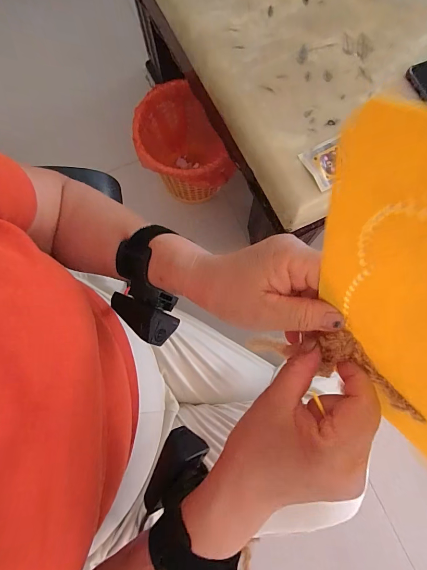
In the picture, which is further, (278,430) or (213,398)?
(213,398)

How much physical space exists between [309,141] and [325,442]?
16.24 inches

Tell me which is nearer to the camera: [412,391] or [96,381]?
[412,391]

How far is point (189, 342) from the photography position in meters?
0.427

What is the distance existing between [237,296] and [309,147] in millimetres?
338

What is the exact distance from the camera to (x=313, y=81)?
0.476m

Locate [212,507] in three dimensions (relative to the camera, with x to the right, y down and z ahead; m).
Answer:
(0.000, 0.141, 0.203)

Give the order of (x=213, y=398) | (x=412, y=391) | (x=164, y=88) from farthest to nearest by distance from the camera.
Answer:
(x=164, y=88) > (x=213, y=398) > (x=412, y=391)

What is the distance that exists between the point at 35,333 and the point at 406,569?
101.4 centimetres

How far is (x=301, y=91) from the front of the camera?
1.558 ft

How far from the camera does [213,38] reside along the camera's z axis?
19.53 inches

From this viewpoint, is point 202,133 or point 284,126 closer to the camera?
point 284,126

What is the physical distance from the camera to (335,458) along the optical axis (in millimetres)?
171

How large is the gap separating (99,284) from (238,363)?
216 mm

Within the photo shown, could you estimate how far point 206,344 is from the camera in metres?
0.441

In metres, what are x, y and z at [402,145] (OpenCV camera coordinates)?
(0.068, -0.050, 0.116)

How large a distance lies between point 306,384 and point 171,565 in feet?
0.484

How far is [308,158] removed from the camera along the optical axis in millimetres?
449

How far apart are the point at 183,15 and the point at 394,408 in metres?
0.623

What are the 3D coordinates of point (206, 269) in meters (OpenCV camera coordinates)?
(-0.005, -0.011, 0.231)

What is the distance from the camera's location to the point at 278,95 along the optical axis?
0.475 m

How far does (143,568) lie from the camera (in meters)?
0.252

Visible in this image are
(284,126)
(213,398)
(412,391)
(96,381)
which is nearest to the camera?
(412,391)
